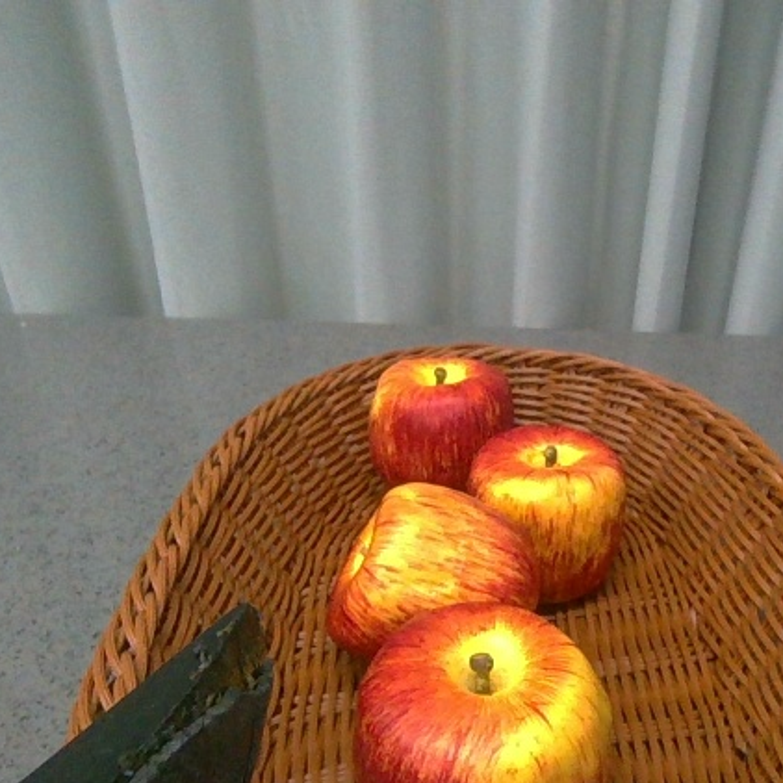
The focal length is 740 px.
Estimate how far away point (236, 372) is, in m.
0.542
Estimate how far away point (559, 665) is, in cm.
19.7
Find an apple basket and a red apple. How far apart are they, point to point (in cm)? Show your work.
Apple basket: at (731, 629), depth ≈ 28.4 cm
Red apple: at (435, 407), depth ≈ 32.6 cm
Offset in the image plane ≈ 14.7 cm
Depth offset = 32.6 − 28.4 = 4.2 cm
Total distance = √(offset in the image plane² + depth offset²) = √(14.7² + 4.2²) = 15.3 cm
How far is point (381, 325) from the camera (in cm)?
63.8
